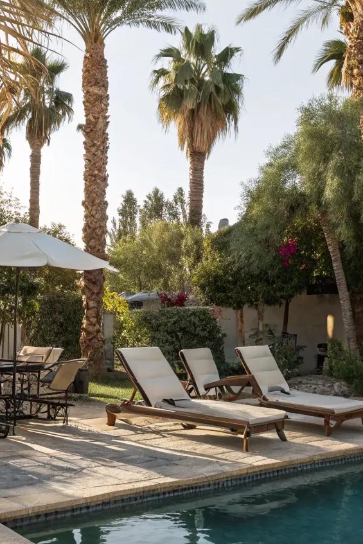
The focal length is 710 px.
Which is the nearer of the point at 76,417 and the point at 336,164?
the point at 76,417

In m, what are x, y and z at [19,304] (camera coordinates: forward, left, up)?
(13.56, 3.00, -0.60)

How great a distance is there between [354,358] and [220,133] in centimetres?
1338

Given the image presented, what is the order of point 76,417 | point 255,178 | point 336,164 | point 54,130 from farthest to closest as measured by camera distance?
point 54,130 → point 255,178 → point 336,164 → point 76,417

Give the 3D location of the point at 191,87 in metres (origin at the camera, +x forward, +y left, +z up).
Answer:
(24.29, -0.36, 6.32)

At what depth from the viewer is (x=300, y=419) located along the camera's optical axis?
10.9m

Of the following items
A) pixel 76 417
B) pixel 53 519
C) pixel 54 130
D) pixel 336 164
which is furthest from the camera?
pixel 54 130

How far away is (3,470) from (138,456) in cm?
152

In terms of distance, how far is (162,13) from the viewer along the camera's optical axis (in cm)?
1698

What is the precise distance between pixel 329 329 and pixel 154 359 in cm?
990

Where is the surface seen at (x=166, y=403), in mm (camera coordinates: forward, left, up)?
(9753, 192, -1766)

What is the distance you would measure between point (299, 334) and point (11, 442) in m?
12.2

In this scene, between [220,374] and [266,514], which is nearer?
[266,514]

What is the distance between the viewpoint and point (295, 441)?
30.4 ft

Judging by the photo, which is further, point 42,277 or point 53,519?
point 42,277

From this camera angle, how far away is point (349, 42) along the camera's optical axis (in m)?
15.8

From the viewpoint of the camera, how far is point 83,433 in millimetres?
9613

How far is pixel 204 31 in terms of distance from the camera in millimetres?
24936

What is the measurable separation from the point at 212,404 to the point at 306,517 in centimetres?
300

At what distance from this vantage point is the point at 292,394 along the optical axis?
10.6 m

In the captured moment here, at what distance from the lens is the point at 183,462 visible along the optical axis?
7.93 m

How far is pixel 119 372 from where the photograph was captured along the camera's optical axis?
58.2 feet

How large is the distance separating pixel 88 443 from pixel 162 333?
283 inches
